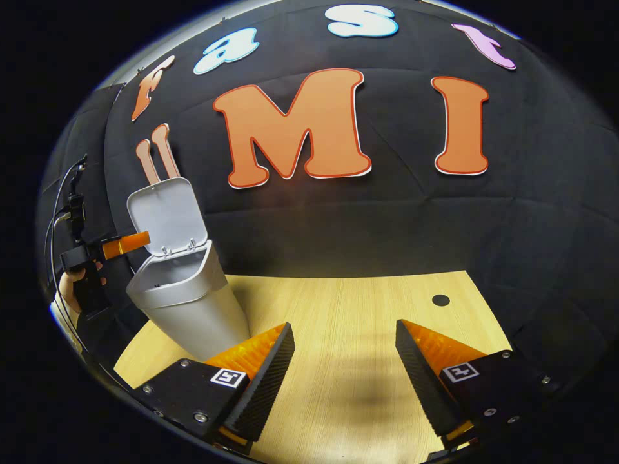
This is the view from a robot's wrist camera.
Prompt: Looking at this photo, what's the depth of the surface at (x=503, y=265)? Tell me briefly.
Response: From where the picture was taken, the surface at (x=503, y=265) is about 18.8 inches away.

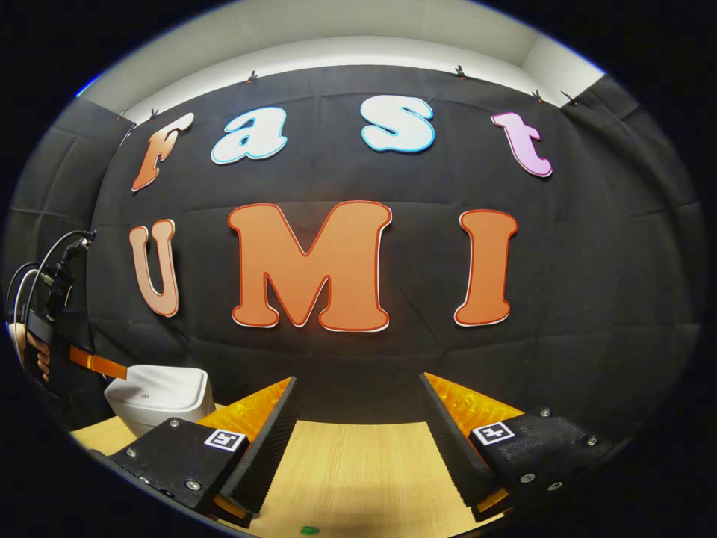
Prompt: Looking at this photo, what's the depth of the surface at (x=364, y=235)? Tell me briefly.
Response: From where the picture was taken, the surface at (x=364, y=235) is about 18.7 inches away.

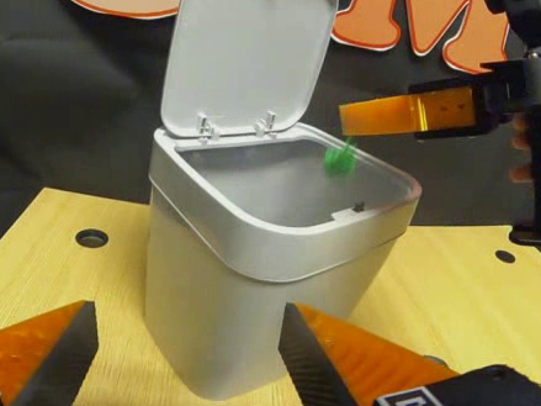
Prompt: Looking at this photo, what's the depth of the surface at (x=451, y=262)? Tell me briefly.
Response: From where the picture was taken, the surface at (x=451, y=262) is about 30.6 inches away.

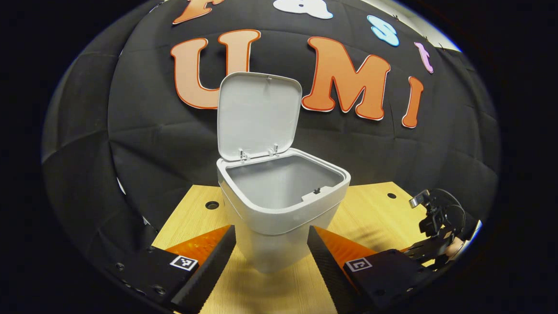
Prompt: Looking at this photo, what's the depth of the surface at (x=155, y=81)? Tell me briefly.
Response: From where the picture was taken, the surface at (x=155, y=81) is about 13.6 inches away.

